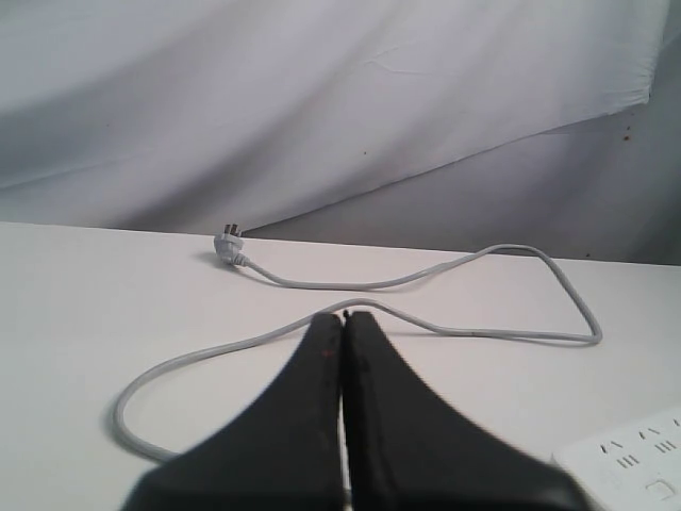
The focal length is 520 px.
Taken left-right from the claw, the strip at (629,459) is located 20.4 cm right.
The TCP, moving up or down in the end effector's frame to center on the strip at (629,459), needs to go 21.0 cm down.
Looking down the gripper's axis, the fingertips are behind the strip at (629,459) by 19.3 cm.
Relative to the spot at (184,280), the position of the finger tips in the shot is lower.
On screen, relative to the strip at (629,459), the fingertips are higher.
